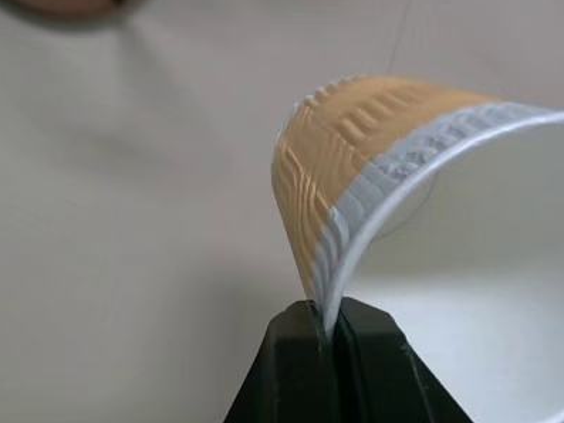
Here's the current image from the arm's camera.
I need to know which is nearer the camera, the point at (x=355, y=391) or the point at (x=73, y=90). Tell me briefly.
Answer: Closer: the point at (x=355, y=391)
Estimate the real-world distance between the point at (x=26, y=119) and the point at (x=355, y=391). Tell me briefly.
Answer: Roughly 24.2 cm in a straight line.
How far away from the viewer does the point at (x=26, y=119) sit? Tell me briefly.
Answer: About 26.2 cm.
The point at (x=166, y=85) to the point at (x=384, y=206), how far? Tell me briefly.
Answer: I get 23.6 cm.
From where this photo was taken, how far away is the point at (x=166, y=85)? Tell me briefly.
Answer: Approximately 29.5 cm.
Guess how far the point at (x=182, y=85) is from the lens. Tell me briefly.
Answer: The point at (x=182, y=85) sits about 30.0 cm away.
